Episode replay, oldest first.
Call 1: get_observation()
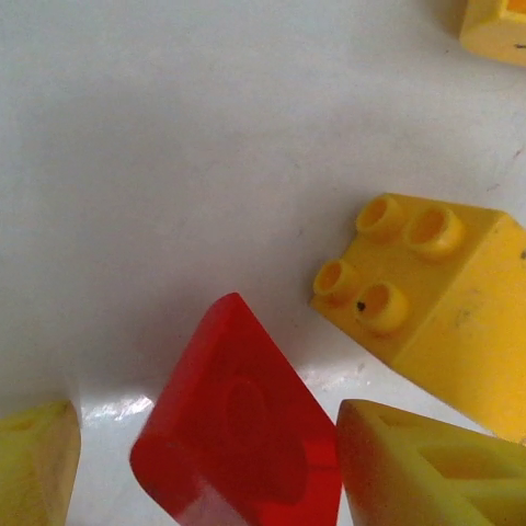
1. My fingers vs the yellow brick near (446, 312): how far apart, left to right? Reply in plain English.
Should be 0.040 m right.
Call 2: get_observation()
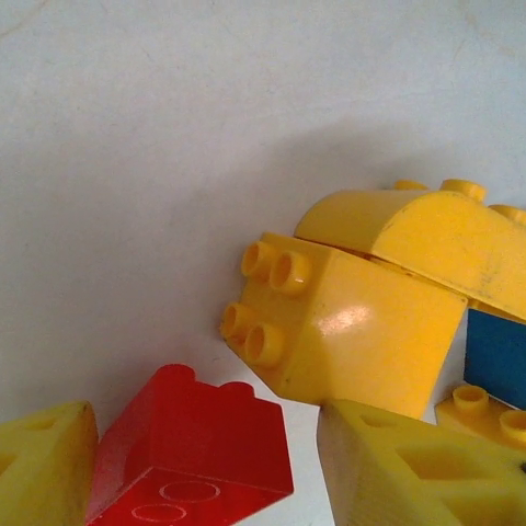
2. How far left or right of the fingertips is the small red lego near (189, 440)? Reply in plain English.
Probably 0.003 m left.
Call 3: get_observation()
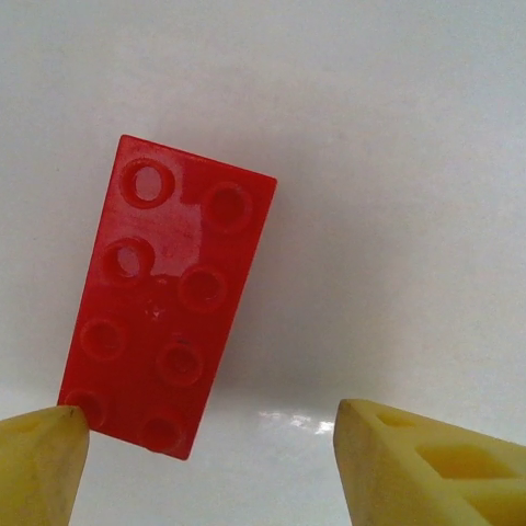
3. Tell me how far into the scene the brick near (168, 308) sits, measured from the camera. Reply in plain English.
I'd estimate 0.086 m.
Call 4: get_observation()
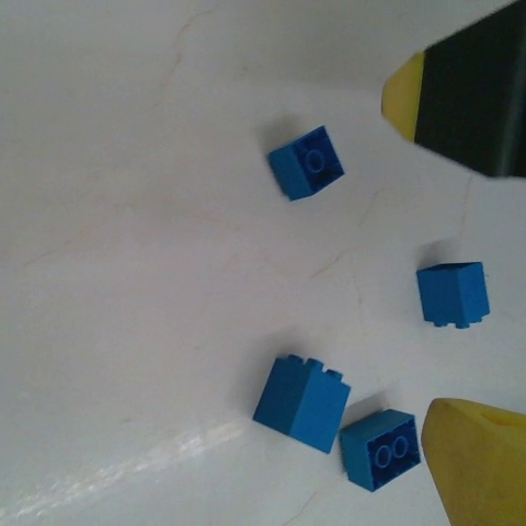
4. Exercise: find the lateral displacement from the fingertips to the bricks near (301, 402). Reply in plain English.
0.050 m right, approximately.
